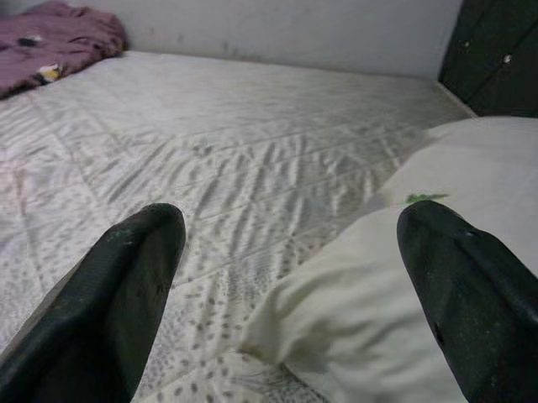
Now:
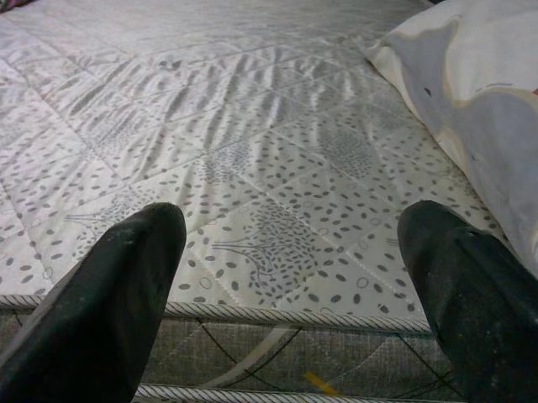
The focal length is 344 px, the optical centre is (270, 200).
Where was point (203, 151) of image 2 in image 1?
[227, 259]
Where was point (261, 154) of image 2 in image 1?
[282, 269]
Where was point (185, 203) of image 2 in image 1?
[208, 323]
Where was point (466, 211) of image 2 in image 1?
hidden
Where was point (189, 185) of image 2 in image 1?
[212, 301]
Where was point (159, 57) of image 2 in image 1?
[193, 140]
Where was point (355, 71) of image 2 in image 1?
[376, 170]
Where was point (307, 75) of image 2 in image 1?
[330, 172]
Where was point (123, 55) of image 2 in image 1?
[161, 136]
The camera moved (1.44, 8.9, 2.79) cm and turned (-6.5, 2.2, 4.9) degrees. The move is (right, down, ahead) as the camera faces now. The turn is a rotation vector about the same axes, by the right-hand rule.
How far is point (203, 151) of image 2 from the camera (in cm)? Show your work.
Same point in image 1: (227, 259)
Lens distortion: small
Corrected for the turn = (227, 259) rotated by (6.5, -2.2, -4.9) degrees = (218, 224)
Shift in y = 224 − 151 = 73 px
Pixels from centre = 224 − 200 = 24 px
Depth = (focal length × move down − pixels from centre × move ahead) ÷ shift = (344 × 8.9 − 24 × 2.79) ÷ 73 = (3061.6 − 66.96) ÷ 73 = 2994.64 ÷ 73 = 41.0 cm
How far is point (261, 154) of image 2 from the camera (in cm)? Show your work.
Same point in image 1: (282, 269)
Lens distortion: small
Corrected for the turn = (282, 269) rotated by (6.5, -2.2, -4.9) degrees = (273, 228)
Shift in y = 228 − 154 = 74 px
Pixels from centre = 228 − 200 = 28 px
Depth = (focal length × move down − pixels from centre × move ahead) ÷ shift = (344 × 8.9 − 28 × 2.79) ÷ 74 = (3061.6 − 78.12) ÷ 74 = 2983.48 ÷ 74 = 40.3 cm
